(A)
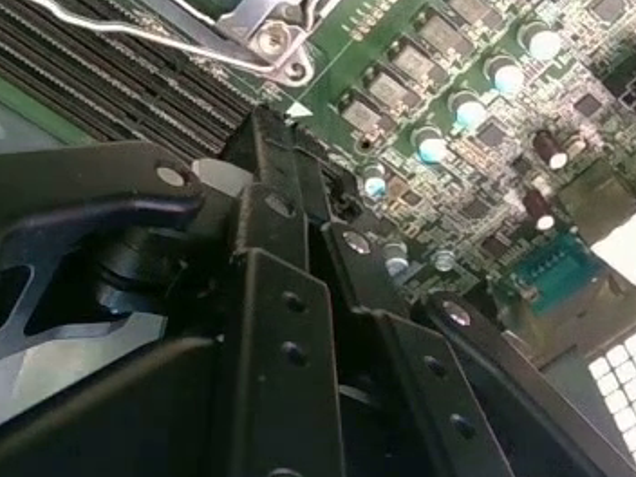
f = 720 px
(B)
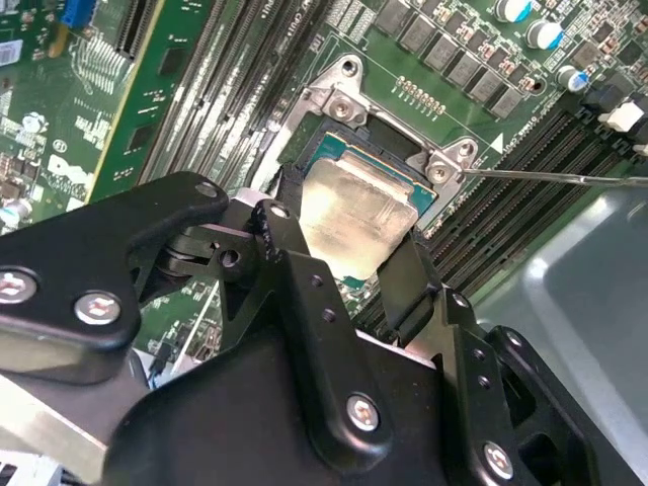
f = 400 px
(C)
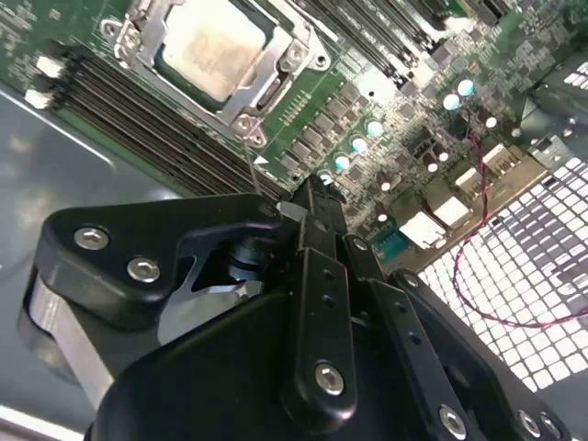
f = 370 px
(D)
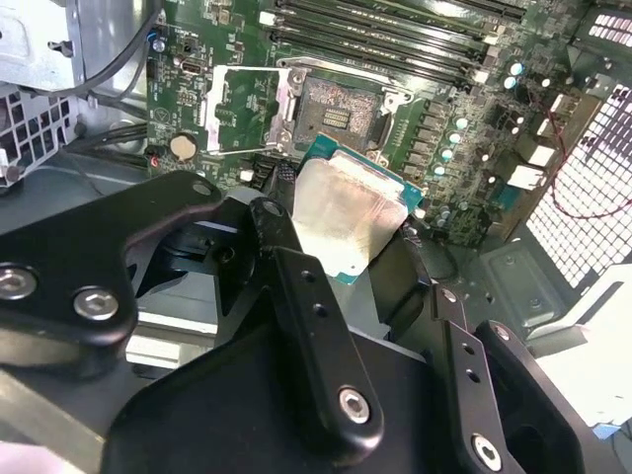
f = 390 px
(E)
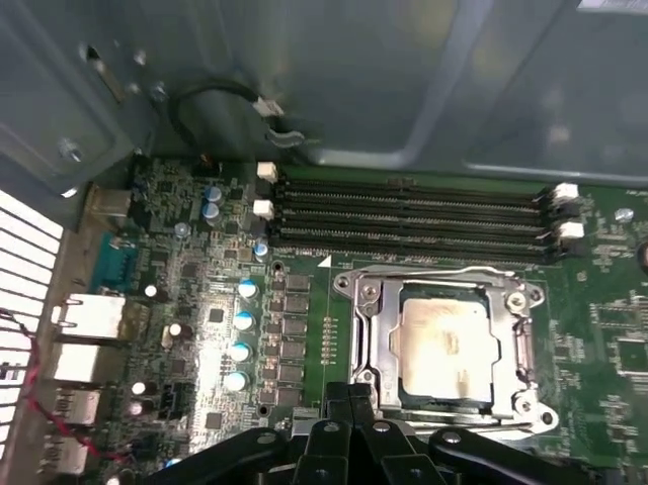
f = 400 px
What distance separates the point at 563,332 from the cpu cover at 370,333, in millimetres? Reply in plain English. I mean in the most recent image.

The direct distance between the point at 563,332 and the cpu cover at 370,333 works out to 93 millimetres.

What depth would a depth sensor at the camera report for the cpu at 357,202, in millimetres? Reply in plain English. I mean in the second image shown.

The depth of the cpu at 357,202 is 139 millimetres.

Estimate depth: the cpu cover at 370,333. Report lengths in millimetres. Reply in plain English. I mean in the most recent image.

The range from the camera to the cpu cover at 370,333 is 183 millimetres.

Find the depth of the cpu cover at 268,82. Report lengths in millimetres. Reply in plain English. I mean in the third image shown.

Along the camera's viewing axis, the cpu cover at 268,82 is 189 millimetres out.

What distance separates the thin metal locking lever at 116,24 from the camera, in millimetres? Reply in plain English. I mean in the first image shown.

The distance between the lens and the thin metal locking lever at 116,24 is 189 millimetres.

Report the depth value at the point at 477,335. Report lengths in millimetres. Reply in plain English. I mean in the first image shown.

The distance from the camera to the point at 477,335 is 118 millimetres.

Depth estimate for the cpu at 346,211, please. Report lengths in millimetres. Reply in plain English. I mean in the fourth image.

The distance between the lens and the cpu at 346,211 is 138 millimetres.

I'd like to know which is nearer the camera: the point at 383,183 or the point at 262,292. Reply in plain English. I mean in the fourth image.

Weighing the point at 383,183 against the point at 262,292 for camera distance, the nearer is the point at 262,292.

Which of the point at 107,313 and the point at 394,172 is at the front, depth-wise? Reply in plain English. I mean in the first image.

Between the point at 107,313 and the point at 394,172, the one more in the foreground is the point at 107,313.

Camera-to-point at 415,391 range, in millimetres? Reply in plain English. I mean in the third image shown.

The point at 415,391 is at a depth of 68 millimetres.

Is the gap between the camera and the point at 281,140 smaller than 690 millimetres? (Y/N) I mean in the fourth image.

Y.

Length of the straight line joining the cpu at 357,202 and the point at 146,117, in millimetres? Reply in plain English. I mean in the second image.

The distance from the cpu at 357,202 to the point at 146,117 is 77 millimetres.

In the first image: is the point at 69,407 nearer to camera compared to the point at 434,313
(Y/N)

Y.

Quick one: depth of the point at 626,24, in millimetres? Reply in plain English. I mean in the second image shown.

The distance between the camera and the point at 626,24 comes out to 134 millimetres.

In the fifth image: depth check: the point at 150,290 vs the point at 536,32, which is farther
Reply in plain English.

Depth comparison of the point at 150,290 and the point at 536,32: the farther is the point at 150,290.

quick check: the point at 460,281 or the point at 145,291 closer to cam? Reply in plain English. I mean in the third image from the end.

Of the point at 460,281 and the point at 145,291, the lower depth value goes to the point at 145,291.

